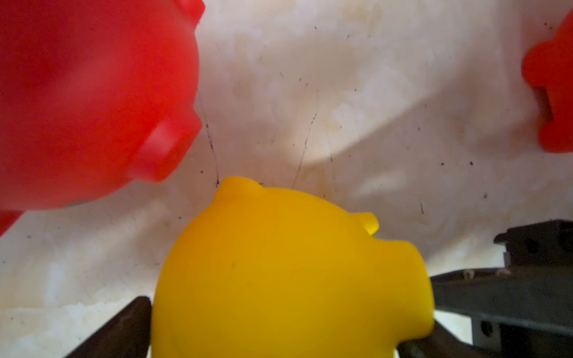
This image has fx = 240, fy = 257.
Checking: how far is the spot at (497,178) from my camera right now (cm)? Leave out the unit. 19.3
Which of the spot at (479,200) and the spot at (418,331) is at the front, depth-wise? spot at (418,331)
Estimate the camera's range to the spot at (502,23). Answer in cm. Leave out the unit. 17.7
